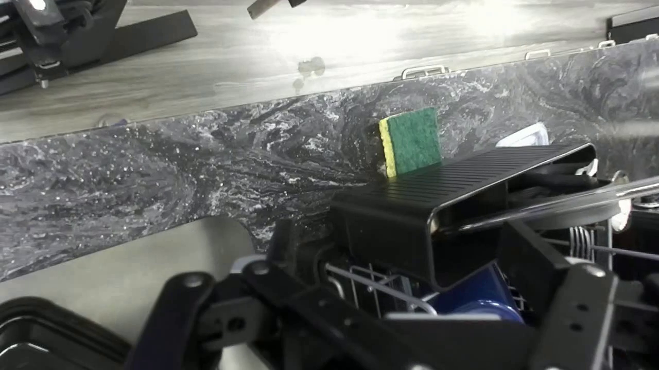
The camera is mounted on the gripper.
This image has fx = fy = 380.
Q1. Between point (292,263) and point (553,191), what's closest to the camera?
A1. point (292,263)

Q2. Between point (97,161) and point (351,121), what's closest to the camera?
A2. point (97,161)

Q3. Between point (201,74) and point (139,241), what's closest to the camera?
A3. point (139,241)

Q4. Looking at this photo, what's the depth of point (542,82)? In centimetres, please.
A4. 63.0 cm

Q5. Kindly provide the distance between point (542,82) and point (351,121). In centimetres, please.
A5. 41.7 cm

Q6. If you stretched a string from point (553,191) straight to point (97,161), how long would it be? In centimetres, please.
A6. 33.4 cm

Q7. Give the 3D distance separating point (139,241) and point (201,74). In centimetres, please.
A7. 78.7 cm

